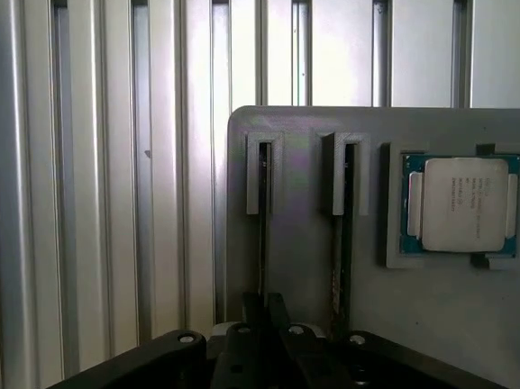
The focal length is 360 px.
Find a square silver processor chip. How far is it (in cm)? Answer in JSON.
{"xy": [464, 187], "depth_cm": 15.6}
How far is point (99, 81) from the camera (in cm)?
17.9
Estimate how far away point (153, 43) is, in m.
0.177
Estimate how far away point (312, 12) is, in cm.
17.4
